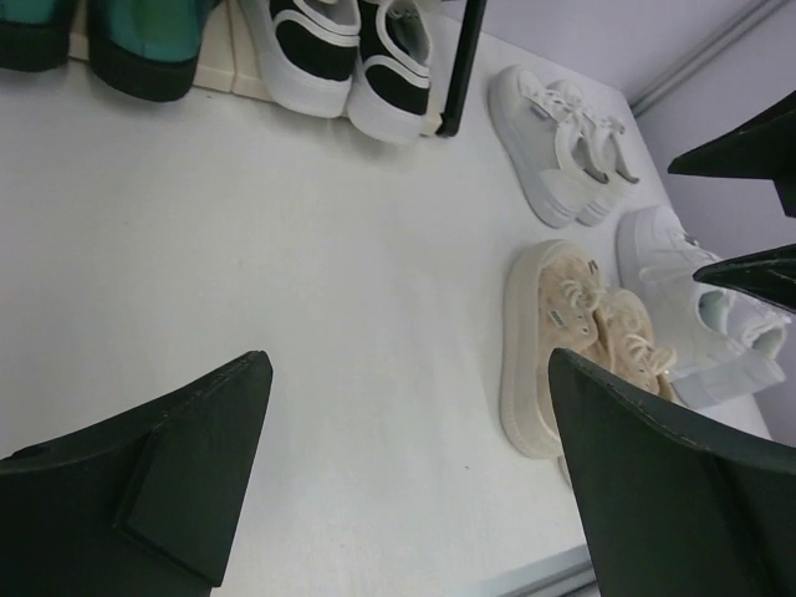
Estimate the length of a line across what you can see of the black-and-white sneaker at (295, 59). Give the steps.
Real span: about 8.4 cm
Edges: (259, 59), (355, 59)
Apparent span = 355 - 259 = 96 px
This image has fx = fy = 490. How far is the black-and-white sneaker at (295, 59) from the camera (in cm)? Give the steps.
Distance = focal length * real span / apparent span = 490 * 8.4 / 96 = 42.9 cm
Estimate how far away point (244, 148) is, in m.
0.433
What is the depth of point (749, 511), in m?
0.061
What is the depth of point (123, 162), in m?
0.371
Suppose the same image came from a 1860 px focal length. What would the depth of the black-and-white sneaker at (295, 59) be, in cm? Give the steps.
Distance = focal length * real span / apparent span = 1860 * 8.4 / 96 = 162.8 cm
